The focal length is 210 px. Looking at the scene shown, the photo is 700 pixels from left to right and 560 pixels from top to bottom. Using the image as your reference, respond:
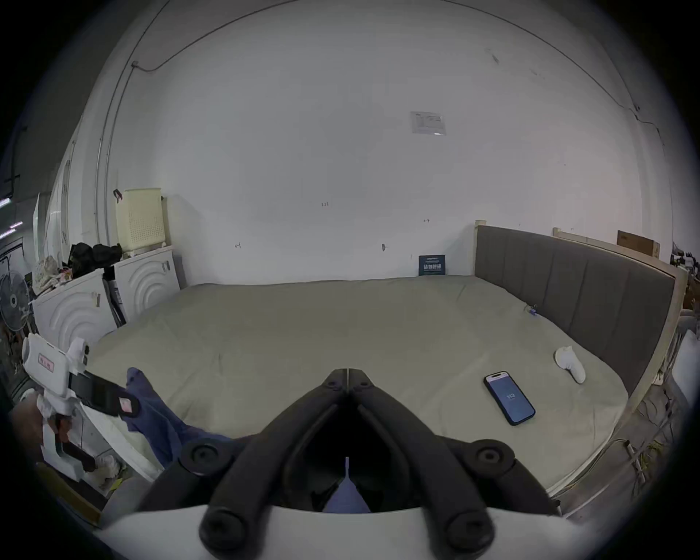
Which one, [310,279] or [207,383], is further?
[310,279]

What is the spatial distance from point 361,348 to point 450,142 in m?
1.312

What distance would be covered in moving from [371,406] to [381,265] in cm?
124.2

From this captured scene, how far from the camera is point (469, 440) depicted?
0.264 metres

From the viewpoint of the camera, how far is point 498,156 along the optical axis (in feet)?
3.305

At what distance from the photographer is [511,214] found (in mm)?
1121

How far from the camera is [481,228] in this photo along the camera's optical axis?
1.050 meters

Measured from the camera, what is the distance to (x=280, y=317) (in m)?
0.809

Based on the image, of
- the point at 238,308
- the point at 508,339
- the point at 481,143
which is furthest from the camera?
the point at 481,143

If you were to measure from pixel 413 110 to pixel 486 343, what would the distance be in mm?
1351

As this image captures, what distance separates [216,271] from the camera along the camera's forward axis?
54.36 inches

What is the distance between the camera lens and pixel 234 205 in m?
1.233

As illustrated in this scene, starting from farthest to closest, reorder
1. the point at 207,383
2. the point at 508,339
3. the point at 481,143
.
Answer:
1. the point at 481,143
2. the point at 508,339
3. the point at 207,383

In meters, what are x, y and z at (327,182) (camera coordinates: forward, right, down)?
(1.168, -0.139, -0.596)

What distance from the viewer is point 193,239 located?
132.4 cm

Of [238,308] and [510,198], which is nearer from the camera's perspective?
[238,308]

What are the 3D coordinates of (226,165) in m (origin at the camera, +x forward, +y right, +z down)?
(1.149, -0.871, -0.812)

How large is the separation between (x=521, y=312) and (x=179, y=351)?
1235 millimetres

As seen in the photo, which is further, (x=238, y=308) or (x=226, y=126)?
(x=226, y=126)

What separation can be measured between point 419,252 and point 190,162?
1862 mm

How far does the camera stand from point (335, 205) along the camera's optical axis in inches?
47.43

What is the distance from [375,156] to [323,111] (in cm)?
46.8

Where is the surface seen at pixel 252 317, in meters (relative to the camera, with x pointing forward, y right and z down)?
(0.808, -0.415, 0.155)
